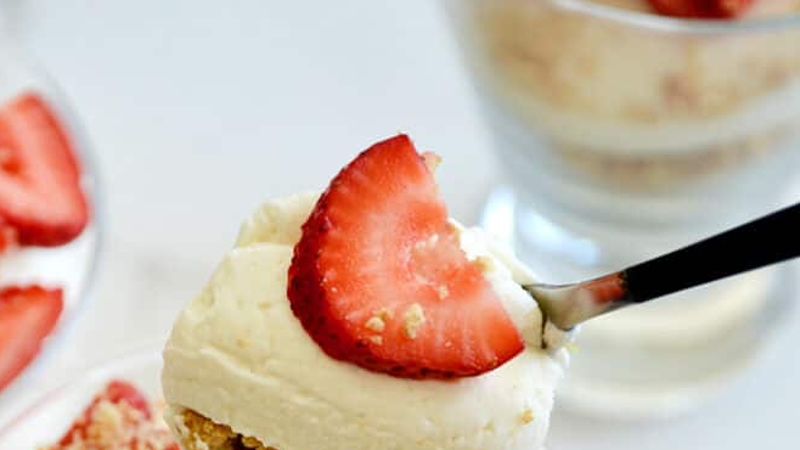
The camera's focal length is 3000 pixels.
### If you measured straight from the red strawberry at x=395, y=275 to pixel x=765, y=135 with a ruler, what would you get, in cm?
It's about 14.2 cm.

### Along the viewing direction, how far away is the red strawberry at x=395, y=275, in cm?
The red strawberry at x=395, y=275 sits about 31.4 cm away.

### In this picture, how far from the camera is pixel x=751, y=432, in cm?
I'd estimate 45.2 cm.

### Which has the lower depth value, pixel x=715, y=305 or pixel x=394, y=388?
Pixel x=394, y=388 is in front.

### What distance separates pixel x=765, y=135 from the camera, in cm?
It's roughly 43.9 cm from the lens.

